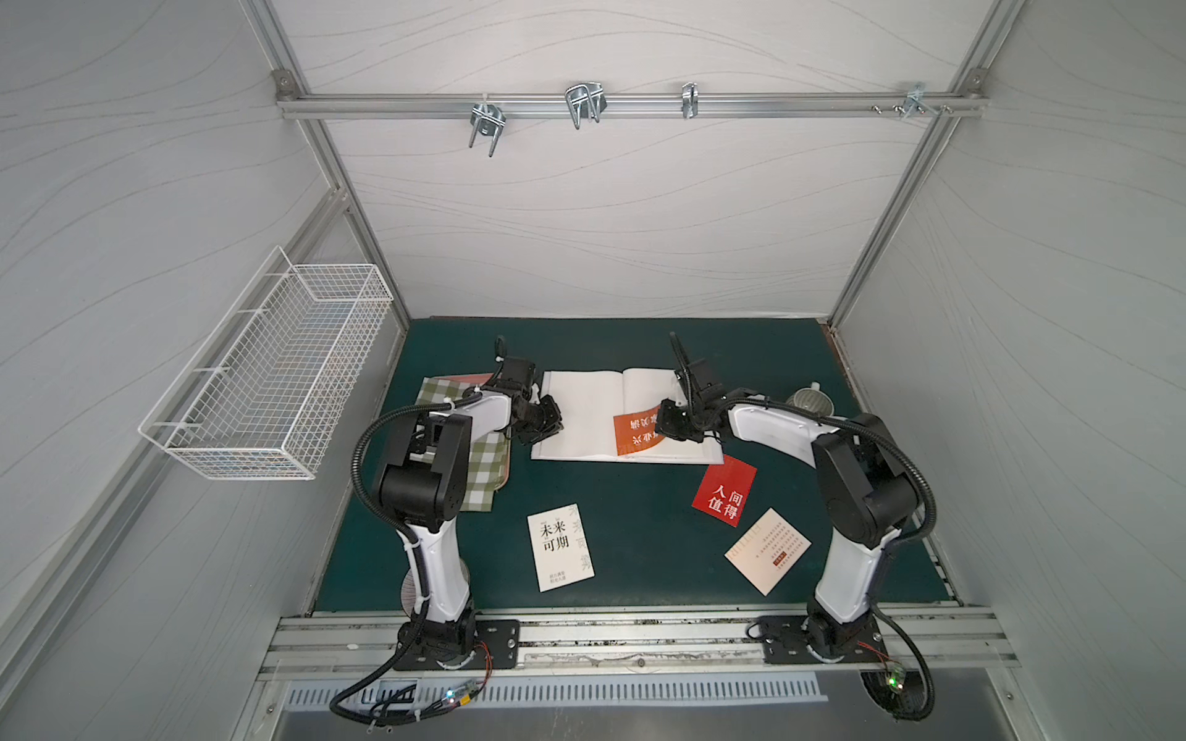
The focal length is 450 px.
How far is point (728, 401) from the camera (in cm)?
71.9
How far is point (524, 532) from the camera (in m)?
0.88
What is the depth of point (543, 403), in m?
0.93
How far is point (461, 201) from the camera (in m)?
0.99
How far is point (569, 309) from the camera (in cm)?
122.9
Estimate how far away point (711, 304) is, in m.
1.23
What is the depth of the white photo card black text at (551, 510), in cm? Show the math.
Endpoints: (526, 517), (576, 503)
Physical span ≈ 10.1 cm
Span in pixels = √((576 − 526)² + (517 − 503)²) = 52 px
Distance from the camera = focal length × physical span ÷ span in pixels = 450 × 10.1 ÷ 52 = 87.4 cm
